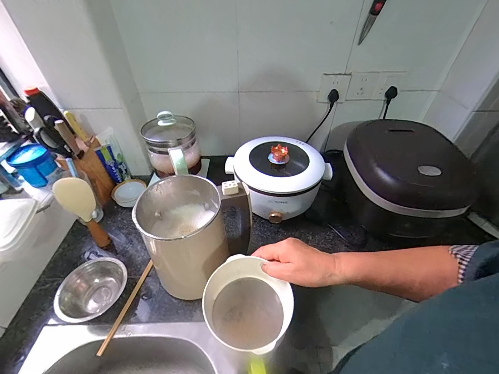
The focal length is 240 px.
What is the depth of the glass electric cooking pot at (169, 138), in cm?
69.5
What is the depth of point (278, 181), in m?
0.631
